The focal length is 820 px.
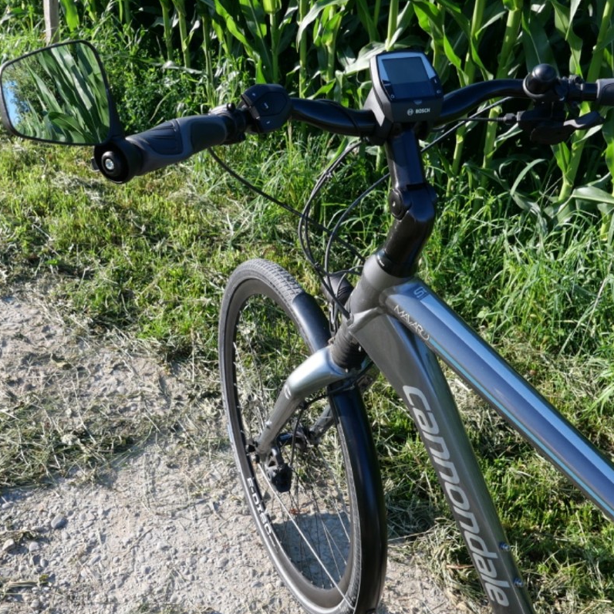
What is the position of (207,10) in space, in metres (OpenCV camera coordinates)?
(-0.50, -1.49, 4.11)

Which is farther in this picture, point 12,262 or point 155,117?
point 155,117

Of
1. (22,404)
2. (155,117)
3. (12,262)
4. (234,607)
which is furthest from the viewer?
(155,117)

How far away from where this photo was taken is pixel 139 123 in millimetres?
4318

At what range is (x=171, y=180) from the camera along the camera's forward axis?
161 inches

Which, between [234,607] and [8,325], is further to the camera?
[8,325]

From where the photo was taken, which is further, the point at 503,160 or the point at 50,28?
the point at 50,28

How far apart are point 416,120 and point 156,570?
5.55 ft

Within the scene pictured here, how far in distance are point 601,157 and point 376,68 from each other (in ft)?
7.31

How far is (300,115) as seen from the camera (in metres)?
1.41

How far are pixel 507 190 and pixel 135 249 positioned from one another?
1.64 m

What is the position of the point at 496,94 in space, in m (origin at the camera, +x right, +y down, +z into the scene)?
(0.36, -0.40, 1.54)

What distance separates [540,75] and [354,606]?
1321 mm

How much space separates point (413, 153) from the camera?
1.43 meters

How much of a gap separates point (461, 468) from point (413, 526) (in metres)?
1.03

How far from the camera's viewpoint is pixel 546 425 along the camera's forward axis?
4.70 feet

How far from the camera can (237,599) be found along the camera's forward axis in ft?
7.96

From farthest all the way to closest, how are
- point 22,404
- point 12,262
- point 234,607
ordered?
point 12,262 → point 22,404 → point 234,607

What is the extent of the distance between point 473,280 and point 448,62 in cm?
91

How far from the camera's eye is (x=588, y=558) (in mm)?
2445

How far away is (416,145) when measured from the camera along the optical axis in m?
1.42

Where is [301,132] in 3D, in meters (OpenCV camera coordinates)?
(-0.03, -0.83, 3.89)

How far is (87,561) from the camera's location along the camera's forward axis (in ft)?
8.17
